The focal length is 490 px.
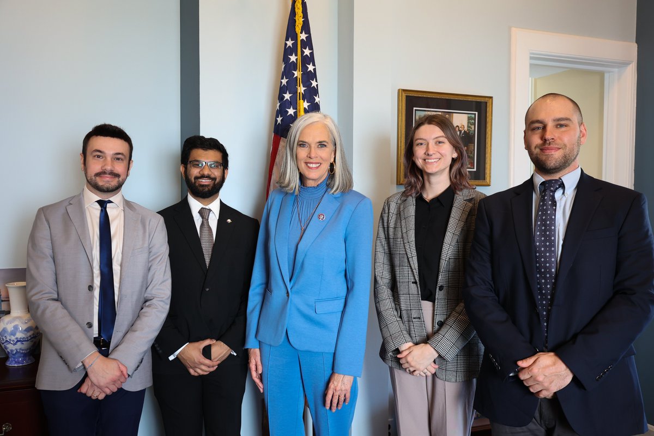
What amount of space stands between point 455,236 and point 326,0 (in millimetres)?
2034

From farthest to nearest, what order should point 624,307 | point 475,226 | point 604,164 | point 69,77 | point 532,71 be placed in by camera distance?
point 532,71 → point 604,164 → point 69,77 → point 475,226 → point 624,307

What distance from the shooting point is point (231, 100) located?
3.16 metres

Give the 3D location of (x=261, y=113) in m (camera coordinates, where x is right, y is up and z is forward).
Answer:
(-0.44, 0.69, 3.24)

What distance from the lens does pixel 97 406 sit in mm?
2180

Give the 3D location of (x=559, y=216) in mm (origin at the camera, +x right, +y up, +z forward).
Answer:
(884, 5, 1853)

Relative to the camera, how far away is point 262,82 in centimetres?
325

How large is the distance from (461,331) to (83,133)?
2547 mm

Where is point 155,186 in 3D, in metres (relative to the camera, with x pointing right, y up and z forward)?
(-1.14, 0.21, 3.23)

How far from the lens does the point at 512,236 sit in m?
1.90

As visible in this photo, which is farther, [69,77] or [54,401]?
[69,77]

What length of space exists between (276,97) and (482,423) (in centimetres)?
250

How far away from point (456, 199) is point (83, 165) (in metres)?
1.72

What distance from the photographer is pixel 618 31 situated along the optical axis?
12.8 ft

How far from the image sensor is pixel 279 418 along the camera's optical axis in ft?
6.98

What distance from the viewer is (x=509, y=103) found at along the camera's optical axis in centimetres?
367

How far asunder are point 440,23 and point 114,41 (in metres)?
2.22

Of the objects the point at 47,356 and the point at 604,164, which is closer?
the point at 47,356

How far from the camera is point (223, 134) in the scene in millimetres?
3139

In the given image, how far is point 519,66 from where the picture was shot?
12.0 feet

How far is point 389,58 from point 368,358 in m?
1.90

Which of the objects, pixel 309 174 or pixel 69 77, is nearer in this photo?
pixel 309 174

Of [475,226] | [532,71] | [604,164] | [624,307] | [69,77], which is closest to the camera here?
[624,307]
